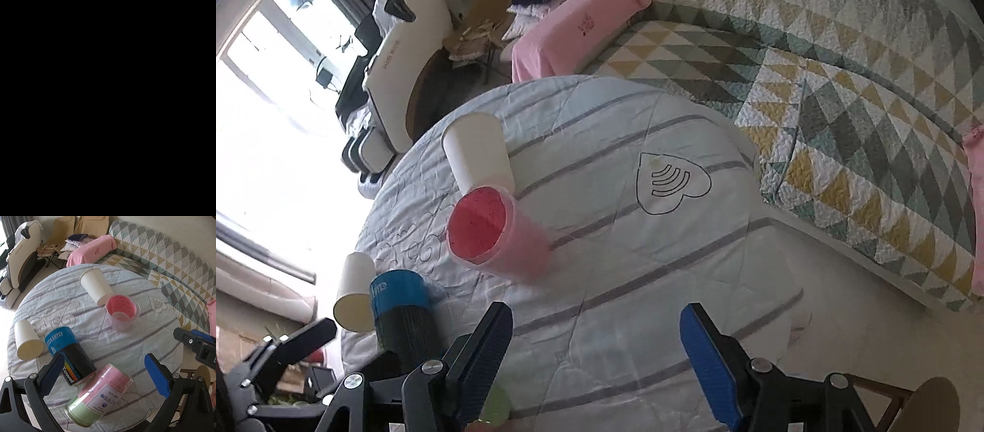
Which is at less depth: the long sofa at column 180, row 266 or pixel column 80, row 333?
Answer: pixel column 80, row 333
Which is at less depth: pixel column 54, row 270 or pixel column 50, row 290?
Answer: pixel column 50, row 290
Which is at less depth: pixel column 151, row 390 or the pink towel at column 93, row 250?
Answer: pixel column 151, row 390
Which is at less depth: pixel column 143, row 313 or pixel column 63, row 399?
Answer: pixel column 63, row 399
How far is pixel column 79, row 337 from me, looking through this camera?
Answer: 0.235 meters
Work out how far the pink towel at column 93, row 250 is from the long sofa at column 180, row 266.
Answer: 0.910 meters
